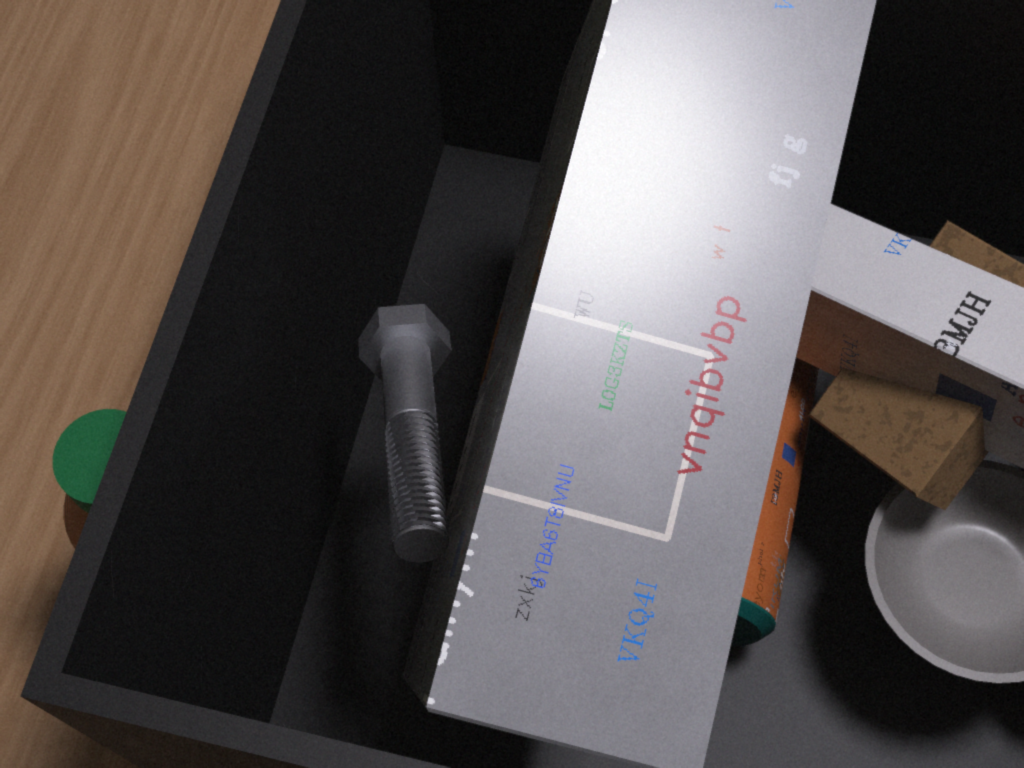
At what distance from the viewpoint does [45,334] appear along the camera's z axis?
1.943ft

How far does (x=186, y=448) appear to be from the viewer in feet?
1.200

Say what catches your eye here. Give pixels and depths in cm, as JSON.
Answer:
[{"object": "bowl", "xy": [955, 574], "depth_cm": 48.7}]

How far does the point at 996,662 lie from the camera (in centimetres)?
46.7

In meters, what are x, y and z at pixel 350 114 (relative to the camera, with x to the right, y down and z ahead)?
(-0.052, -0.086, 0.456)

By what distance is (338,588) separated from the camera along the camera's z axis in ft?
1.783

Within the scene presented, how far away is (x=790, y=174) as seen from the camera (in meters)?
0.327

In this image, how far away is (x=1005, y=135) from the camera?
0.526 metres

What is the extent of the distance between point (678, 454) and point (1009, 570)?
22.5cm

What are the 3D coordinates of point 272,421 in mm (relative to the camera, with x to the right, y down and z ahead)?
(-74, 12, 441)

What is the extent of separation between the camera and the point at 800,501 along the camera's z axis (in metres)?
0.555

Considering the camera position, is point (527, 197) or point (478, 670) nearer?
point (478, 670)

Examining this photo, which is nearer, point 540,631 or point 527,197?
point 540,631

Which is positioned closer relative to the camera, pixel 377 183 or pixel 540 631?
pixel 540 631

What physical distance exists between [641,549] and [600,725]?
0.038 meters

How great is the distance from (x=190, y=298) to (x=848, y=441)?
0.766ft

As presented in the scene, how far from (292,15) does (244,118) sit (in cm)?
3.5

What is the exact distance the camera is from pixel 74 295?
0.599 metres
